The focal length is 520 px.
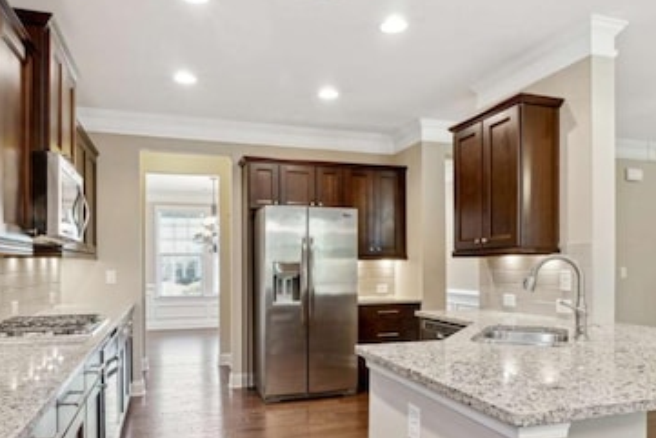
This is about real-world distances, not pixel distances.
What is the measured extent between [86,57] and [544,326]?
347cm

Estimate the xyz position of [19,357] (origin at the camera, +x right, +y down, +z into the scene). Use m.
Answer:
(-1.19, 0.54, 1.99)

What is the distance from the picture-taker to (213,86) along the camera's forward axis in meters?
4.36

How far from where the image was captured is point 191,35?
3.44 meters

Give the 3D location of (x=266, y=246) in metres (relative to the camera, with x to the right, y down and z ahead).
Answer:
(-0.55, 0.27, 4.74)

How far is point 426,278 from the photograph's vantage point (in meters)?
5.39

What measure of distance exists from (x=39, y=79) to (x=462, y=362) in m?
2.48

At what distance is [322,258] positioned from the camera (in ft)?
16.1

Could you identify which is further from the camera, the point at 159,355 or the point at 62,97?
the point at 159,355

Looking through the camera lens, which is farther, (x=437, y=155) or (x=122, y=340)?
(x=437, y=155)

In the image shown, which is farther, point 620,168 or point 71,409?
point 620,168

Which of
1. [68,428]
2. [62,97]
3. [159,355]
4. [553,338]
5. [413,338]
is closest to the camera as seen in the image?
[68,428]

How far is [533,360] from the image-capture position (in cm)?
186

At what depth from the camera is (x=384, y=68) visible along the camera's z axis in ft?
13.0

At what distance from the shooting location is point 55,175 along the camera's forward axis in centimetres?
265

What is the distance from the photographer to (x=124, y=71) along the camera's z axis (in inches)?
160

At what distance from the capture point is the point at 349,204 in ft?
18.0

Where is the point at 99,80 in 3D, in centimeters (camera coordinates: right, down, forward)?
(-177, -105, 426)

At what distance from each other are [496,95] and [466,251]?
3.98 feet

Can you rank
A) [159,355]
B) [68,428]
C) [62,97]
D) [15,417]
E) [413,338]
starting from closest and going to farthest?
[15,417] → [68,428] → [62,97] → [413,338] → [159,355]

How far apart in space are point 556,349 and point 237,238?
374 cm

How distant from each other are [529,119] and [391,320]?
8.32 feet

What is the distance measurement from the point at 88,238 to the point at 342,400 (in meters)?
2.63
